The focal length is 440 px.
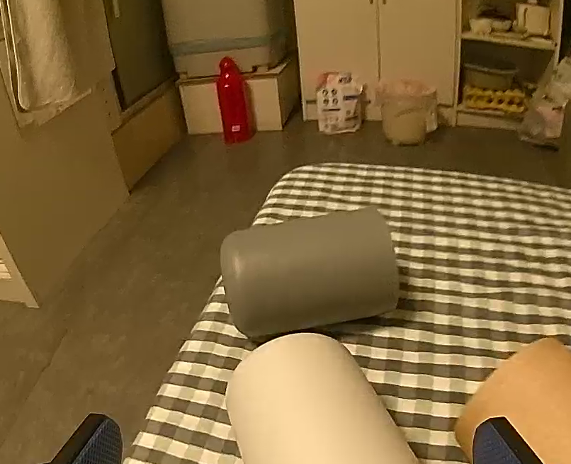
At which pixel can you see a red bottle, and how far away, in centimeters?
(236, 99), 181.0 centimeters

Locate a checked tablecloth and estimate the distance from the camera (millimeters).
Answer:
(489, 244), 340 millimeters

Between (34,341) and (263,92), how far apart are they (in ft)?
4.485

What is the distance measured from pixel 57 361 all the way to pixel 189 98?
1.365 meters

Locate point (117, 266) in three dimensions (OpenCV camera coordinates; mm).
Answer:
(-500, 90, 1228)

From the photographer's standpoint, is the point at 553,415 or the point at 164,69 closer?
the point at 553,415

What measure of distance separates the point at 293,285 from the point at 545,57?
208.3 cm

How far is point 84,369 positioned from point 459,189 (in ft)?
2.909

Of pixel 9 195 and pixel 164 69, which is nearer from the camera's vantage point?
pixel 9 195

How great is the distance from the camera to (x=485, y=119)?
1811mm

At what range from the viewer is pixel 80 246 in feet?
4.265

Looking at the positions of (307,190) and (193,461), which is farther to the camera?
(307,190)

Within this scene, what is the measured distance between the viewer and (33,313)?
1086 millimetres

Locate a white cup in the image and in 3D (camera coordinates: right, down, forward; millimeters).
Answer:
(326, 457), at (15, 80, 140)

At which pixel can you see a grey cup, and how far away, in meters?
(309, 270), 0.246 meters

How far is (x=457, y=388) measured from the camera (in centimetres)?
23.0

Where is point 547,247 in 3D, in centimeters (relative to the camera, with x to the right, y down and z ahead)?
(22.7, 0.6, 33.1)

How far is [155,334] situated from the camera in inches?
38.80

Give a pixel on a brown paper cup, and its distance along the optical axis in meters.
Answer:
[567, 421], 0.126 meters

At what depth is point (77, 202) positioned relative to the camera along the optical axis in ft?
4.200

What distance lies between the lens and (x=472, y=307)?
28.2 cm

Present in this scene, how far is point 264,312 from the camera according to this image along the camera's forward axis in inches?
9.86
